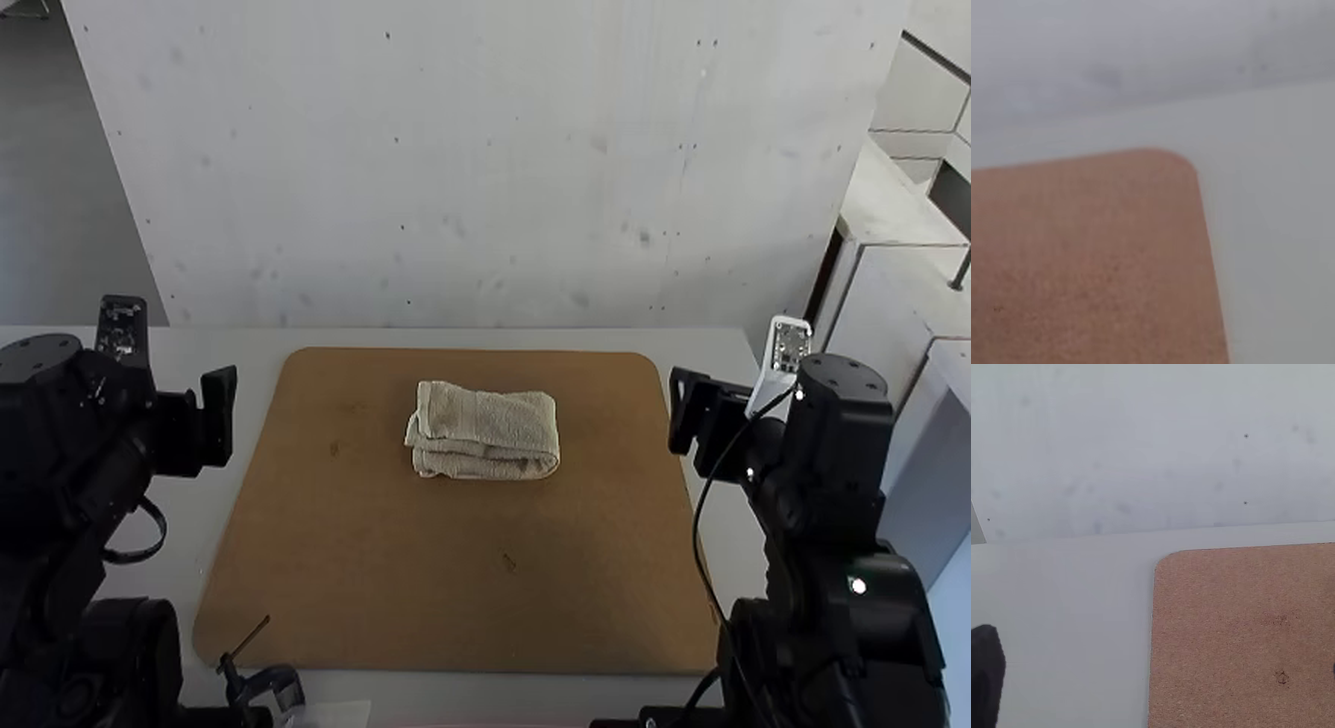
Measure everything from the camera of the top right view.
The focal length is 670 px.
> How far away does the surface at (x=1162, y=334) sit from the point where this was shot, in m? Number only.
0.346
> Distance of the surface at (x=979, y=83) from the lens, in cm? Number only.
81.3
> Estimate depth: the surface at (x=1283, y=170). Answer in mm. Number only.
451
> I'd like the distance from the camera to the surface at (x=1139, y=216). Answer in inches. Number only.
16.3
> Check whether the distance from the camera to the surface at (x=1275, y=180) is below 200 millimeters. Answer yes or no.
no
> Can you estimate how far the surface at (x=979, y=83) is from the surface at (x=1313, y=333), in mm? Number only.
599
